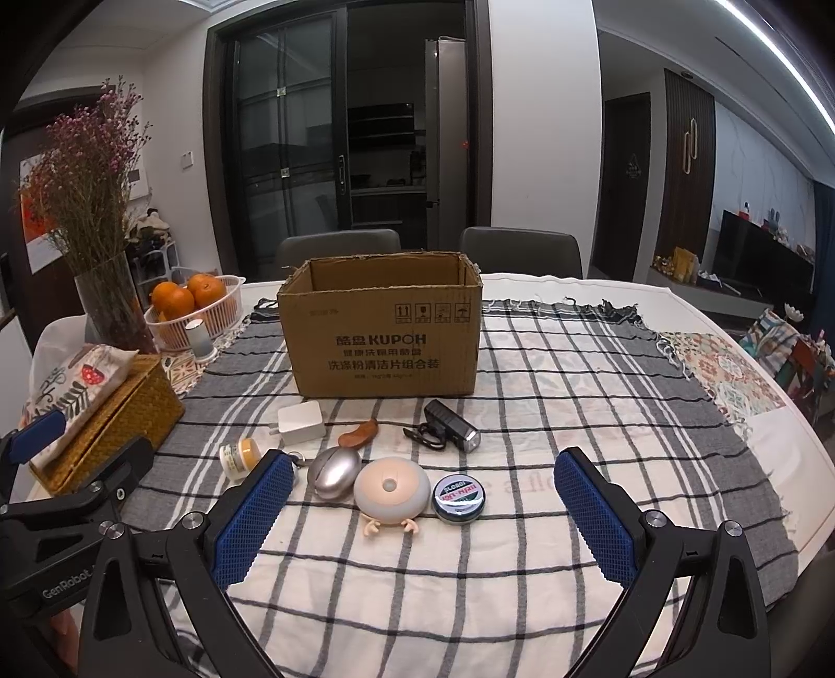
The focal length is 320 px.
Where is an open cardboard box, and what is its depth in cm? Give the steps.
Location: (384, 326)
Edges: (282, 327), (480, 324)
Span in the image = √((480 - 282)² + (327 - 324)²) = 198 px
Actual span ≈ 22.8 cm
Distance = focal length × actual span / span in the image = 320 × 22.8 / 198 = 36.8 cm
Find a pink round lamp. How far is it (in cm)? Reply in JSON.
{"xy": [392, 493], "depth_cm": 26.2}
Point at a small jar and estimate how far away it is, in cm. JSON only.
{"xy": [239, 455], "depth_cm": 28.3}
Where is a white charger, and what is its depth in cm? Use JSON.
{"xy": [301, 423], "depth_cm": 34.7}
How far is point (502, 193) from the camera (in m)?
1.413
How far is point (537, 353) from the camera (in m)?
0.497
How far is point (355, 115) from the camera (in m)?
2.754
